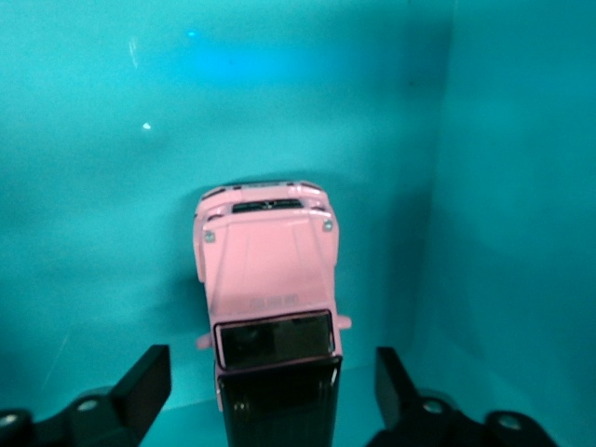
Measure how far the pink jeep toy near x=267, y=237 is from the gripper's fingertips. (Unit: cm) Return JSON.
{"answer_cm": 6.3}
